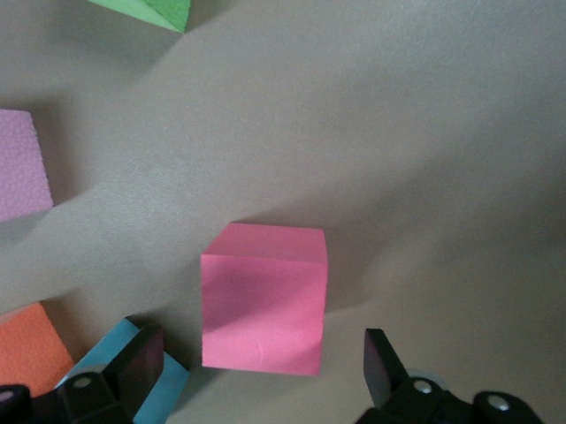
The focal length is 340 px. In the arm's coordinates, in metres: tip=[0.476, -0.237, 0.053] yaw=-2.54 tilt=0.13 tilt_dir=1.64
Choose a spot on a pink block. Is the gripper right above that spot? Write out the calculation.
Pink block: pixel (263, 271)
Spot straight below the gripper: (265, 341)
Gap right in the image: about 0.000 m
Gap up in the image: about 0.036 m
Image right, in the arm's axes = (cos(yaw), sin(yaw)) = (cos(-2.54), sin(-2.54)) = (-0.824, -0.566)
Image up, in the arm's axes = (-sin(yaw), cos(yaw)) = (0.566, -0.824)
Move = gap right * image right + gap up * image up = 0.000 * (-0.824, -0.566) + 0.036 * (0.566, -0.824) = (0.020, -0.030) m
Goal = tip + move = (0.476, -0.237) + (0.020, -0.030) = (0.496, -0.267) m
Distance to move = sqrt(0.020^2 + (-0.030)^2) = 0.036 m
Lined up (within 0.02 m)? 0.036 >= 0.02, so no
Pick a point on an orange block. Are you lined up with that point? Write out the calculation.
Orange block: pixel (36, 359)
Spot straight below the gripper: (265, 341)
Gap right in the image: about -0.161 m
Gap up in the image: about -0.044 m
Image right, in the arm's axes = (cos(yaw), sin(yaw)) = (cos(-2.54), sin(-2.54)) = (-0.824, -0.566)
Image up, in the arm's axes = (-sin(yaw), cos(yaw)) = (0.566, -0.824)
Move = gap right * image right + gap up * image up = -0.161 * (-0.824, -0.566) + (-0.044) * (0.566, -0.824) = (0.108, 0.127) m
Goal = tip + move = (0.476, -0.237) + (0.108, 0.127) = (0.584, -0.110) m
Distance to move = sqrt(0.108^2 + 0.127^2) = 0.167 m
Lined up (within 0.02 m)? 0.167 >= 0.02, so no
